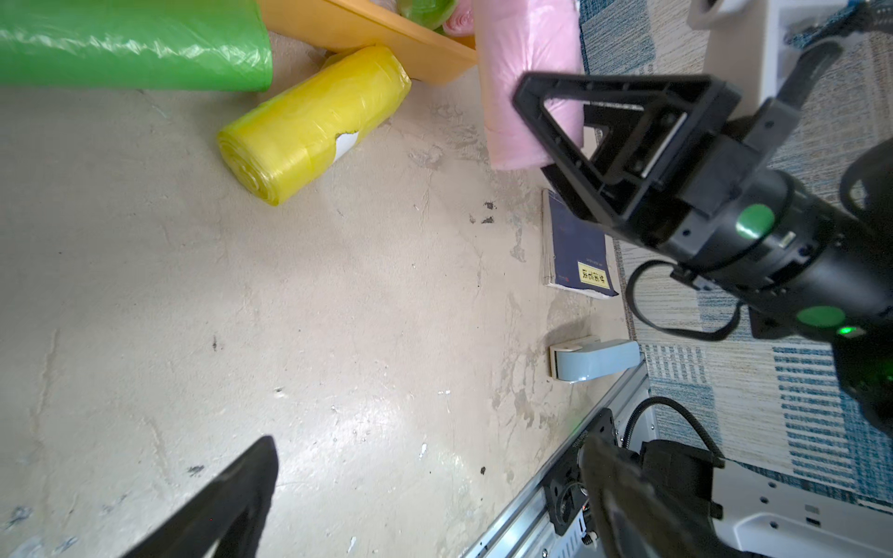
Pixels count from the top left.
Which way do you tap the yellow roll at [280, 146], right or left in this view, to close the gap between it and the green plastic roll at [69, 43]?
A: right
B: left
B
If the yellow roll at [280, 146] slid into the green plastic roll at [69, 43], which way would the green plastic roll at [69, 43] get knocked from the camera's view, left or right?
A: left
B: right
A
